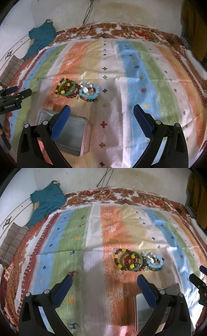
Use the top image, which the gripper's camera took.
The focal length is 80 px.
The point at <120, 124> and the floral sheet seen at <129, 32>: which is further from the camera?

floral sheet seen at <129, 32>

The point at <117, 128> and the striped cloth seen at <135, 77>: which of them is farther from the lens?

striped cloth seen at <135, 77>

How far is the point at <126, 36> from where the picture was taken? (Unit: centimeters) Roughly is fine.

58

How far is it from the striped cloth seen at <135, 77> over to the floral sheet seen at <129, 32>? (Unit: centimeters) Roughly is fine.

58

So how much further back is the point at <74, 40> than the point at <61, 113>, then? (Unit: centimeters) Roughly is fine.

48

